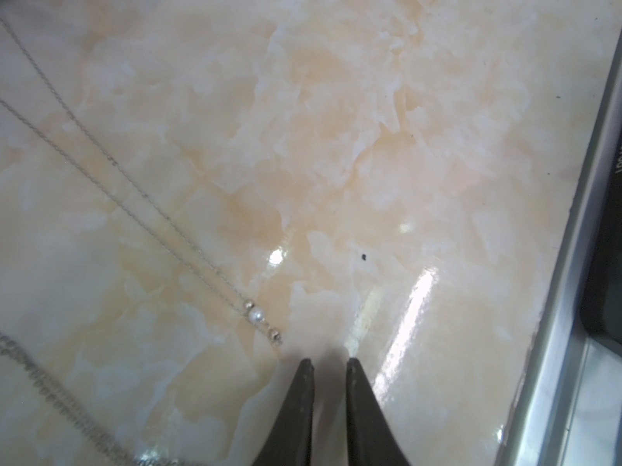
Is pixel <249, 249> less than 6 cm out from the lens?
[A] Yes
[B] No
B
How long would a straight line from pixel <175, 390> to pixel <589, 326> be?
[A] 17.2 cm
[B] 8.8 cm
A
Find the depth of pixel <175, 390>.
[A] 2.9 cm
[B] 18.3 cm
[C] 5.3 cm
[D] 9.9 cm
D
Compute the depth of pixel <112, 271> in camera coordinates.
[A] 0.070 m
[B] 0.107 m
B
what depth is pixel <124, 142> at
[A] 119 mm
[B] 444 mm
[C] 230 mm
A
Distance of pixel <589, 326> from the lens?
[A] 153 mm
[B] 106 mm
B
